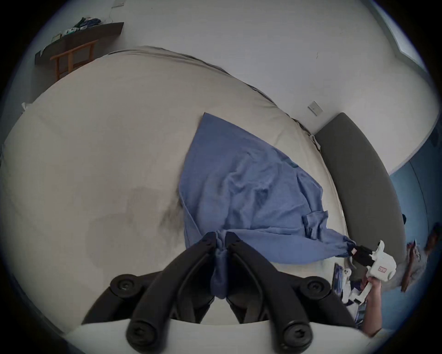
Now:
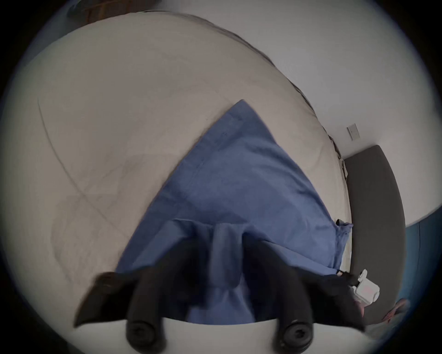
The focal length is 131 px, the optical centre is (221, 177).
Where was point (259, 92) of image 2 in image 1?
[216, 112]
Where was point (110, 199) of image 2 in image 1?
[159, 186]
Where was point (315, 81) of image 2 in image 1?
[268, 76]
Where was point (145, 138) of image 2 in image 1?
[165, 160]
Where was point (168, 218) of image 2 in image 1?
[185, 188]
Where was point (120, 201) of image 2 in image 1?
[163, 186]
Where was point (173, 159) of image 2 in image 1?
[180, 166]
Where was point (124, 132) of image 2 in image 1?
[155, 159]
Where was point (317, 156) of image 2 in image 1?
[274, 141]
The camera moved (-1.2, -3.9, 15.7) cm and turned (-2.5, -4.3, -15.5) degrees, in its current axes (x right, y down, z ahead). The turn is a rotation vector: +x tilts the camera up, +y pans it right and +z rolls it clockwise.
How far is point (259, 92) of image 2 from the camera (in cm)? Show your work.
Same point in image 1: (216, 112)
Lens distortion: too large to triangulate
Estimated depth ≈ 26.5 cm
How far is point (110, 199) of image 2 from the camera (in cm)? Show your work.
Same point in image 1: (159, 186)
Lens distortion: too large to triangulate
Estimated depth ≈ 7.6 cm
